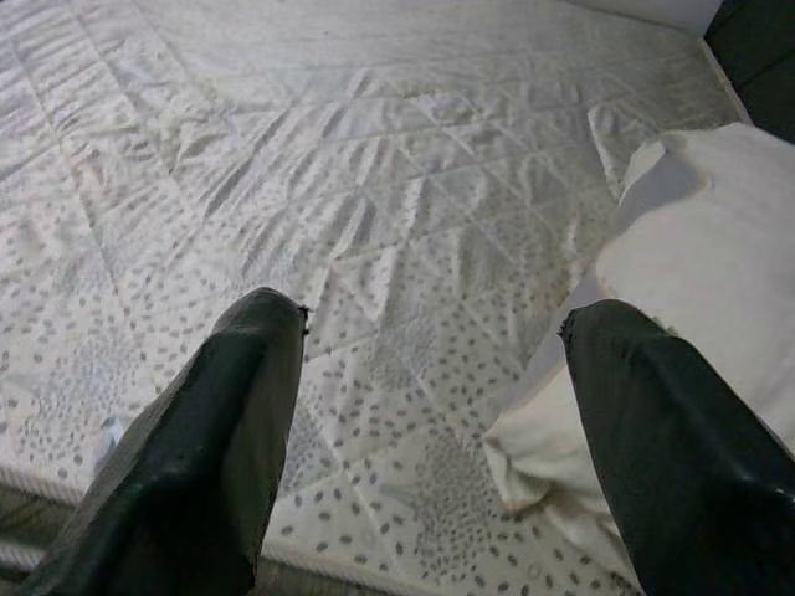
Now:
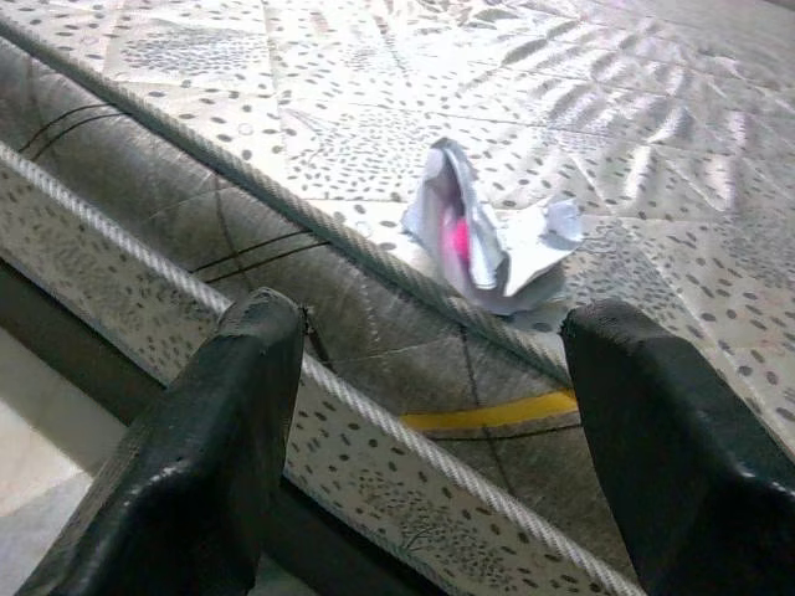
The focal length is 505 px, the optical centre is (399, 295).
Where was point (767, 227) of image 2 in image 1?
[408, 322]
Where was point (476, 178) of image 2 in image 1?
hidden
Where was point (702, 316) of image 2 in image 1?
[334, 444]
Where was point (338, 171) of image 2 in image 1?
[57, 429]
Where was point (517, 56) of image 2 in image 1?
[220, 200]
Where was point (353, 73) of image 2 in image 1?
[64, 301]
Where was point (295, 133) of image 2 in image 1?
[16, 403]
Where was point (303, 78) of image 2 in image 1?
[19, 329]
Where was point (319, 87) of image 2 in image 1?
[34, 334]
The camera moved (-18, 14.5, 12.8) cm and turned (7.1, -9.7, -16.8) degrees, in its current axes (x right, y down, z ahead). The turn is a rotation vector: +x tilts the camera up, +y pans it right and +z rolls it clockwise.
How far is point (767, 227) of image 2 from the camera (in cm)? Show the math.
Same point in image 1: (408, 322)
Lens distortion: small
Corrected for the turn = (408, 322) rotated by (-7.1, 9.7, 16.8) degrees = (476, 400)
Shift in x = 476 - 767 = -291 px
Pixels from centre = 476 - 399 = 77 px
Depth = (focal length * move right - pixels from centre * move ahead) / shift = (505 * (-18) - 77 * 12.8) / (-291) = (-9090 - 985.6) / (-291) = -10075.6 / (-291) = 34.6 cm
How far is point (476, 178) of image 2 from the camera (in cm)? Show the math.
Same point in image 1: hidden, so can't triangulate
Depth ≈ 29.7 cm
